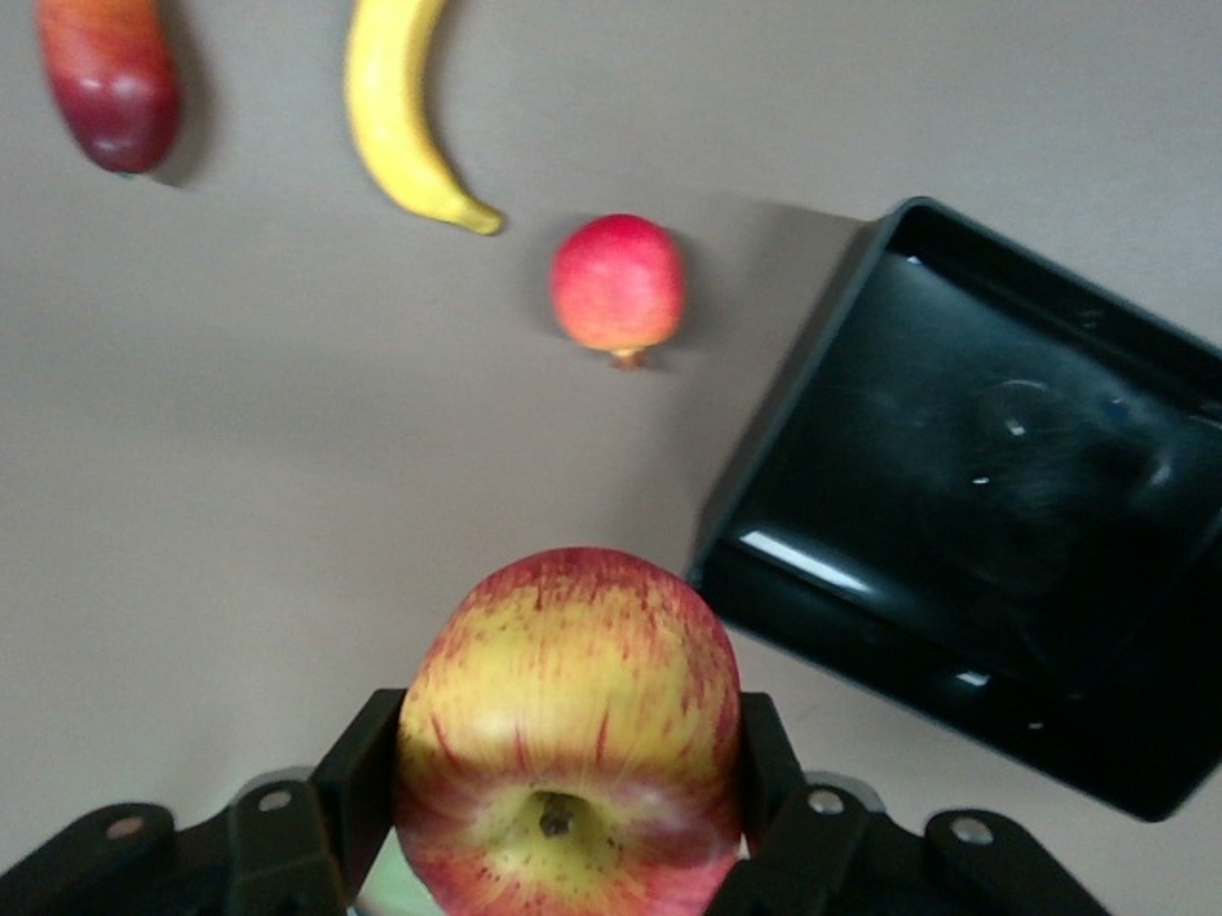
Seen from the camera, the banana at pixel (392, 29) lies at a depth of 39.7 cm.
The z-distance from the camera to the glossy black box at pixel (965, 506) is 48.6 cm.
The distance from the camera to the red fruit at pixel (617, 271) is 39.2 cm.
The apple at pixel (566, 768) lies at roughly 12.4 cm from the camera.
